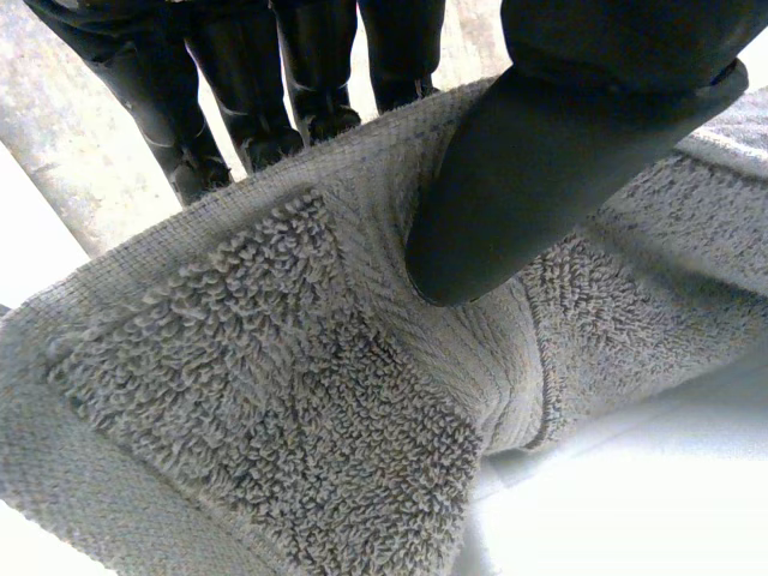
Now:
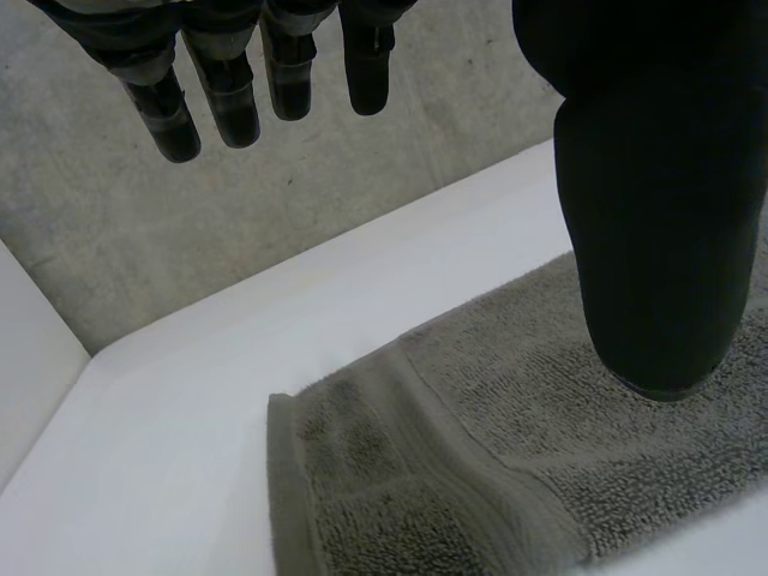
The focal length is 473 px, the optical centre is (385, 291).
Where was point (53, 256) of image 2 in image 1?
[55, 162]
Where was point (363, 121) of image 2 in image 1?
hidden
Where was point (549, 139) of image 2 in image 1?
hidden
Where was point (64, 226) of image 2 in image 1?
[67, 130]
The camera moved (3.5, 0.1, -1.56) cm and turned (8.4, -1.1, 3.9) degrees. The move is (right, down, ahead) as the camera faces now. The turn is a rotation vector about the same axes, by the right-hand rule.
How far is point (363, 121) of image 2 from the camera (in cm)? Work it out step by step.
In image 1: hidden, so can't triangulate
Estimated depth ~ 66.6 cm
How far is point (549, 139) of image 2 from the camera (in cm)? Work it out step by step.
In image 1: hidden, so can't triangulate
Estimated depth ~ 75.2 cm
